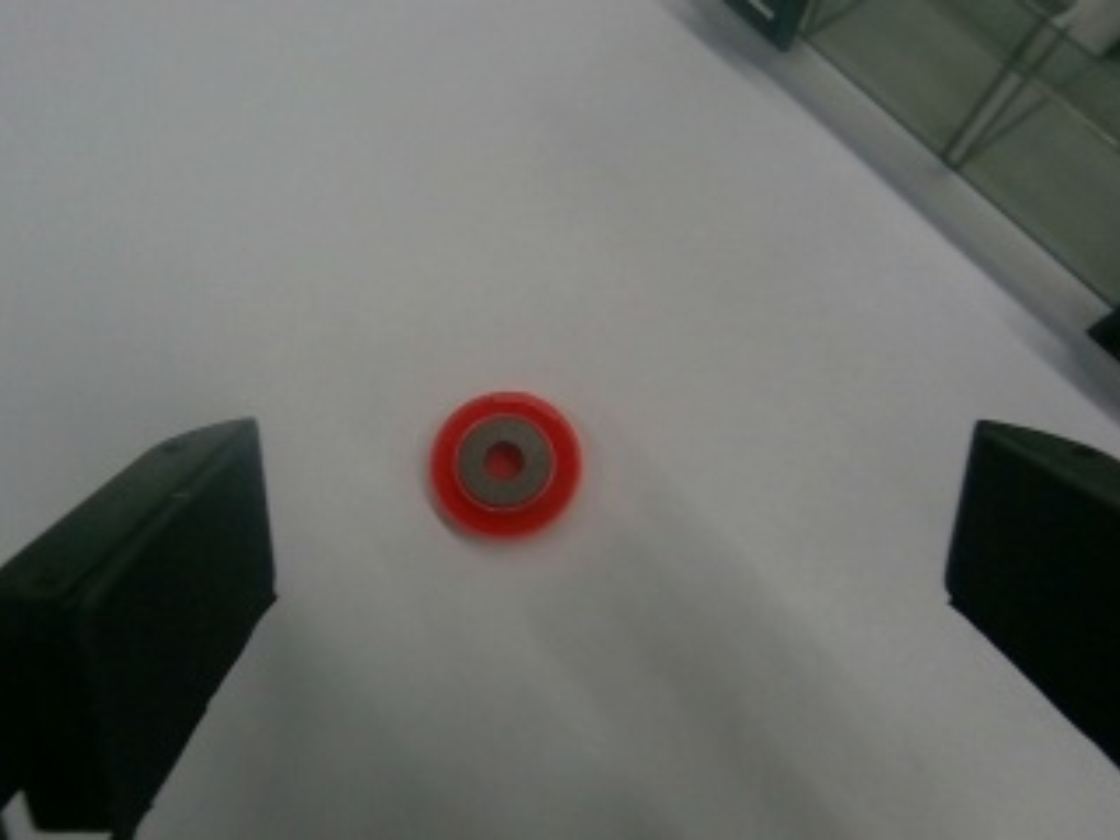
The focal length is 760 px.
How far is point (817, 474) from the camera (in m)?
0.15
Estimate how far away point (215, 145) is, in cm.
18.0
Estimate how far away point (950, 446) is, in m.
0.15
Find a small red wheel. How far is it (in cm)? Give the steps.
Location: (505, 453)
Opposite edges: (432, 465), (579, 465)
Size in pixels = 579 - 432 = 147 px
Real size ≈ 2.8 cm
Distance from the camera = focal length · real size / size in pixels = 760 · 2.8 / 147 = 14.5 cm
